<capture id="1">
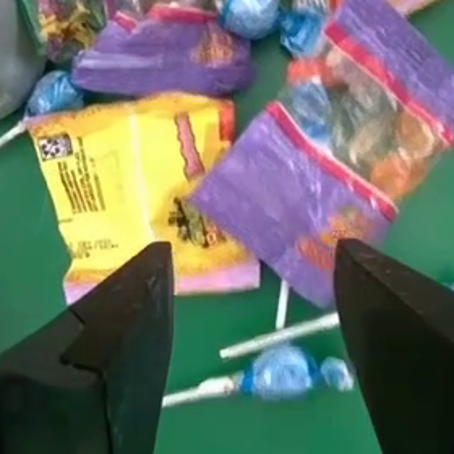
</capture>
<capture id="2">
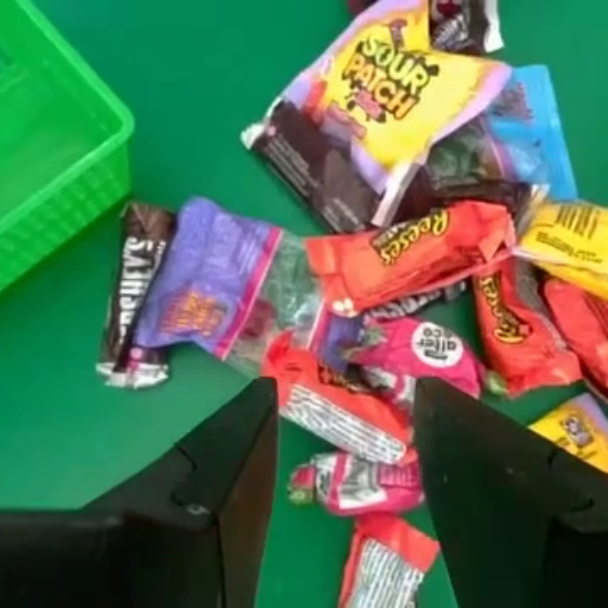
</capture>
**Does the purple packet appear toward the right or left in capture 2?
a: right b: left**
b

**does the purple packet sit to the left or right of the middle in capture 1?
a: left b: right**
b

